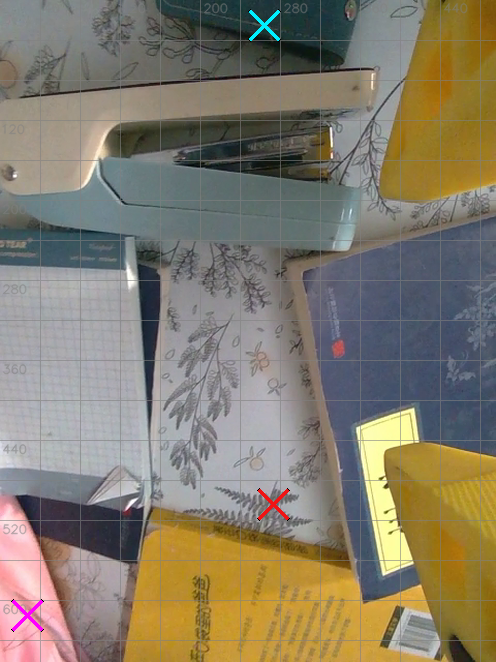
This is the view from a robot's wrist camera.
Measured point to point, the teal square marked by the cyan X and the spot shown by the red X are 24.0 cm apart.
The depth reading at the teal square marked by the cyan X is 15.6 cm.
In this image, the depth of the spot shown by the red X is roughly 24.1 cm.
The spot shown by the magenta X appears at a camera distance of 22.9 cm.
